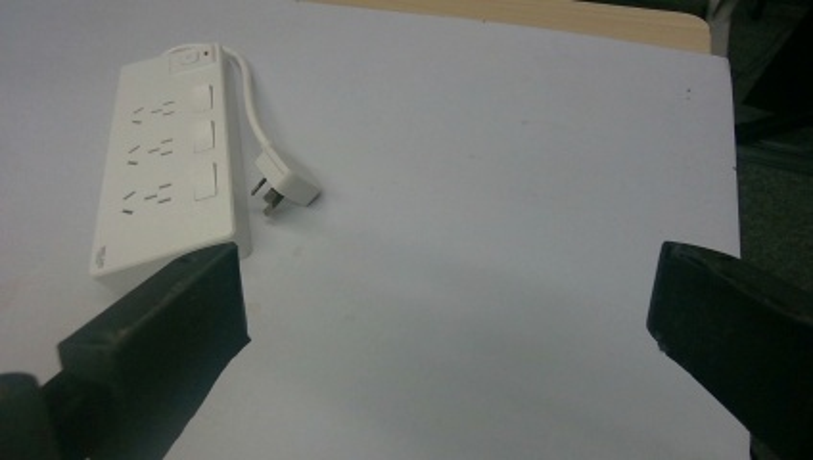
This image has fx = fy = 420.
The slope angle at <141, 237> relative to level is 1°.
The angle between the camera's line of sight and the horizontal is 56°.
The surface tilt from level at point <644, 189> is 0°.
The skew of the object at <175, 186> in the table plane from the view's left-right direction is 73°.
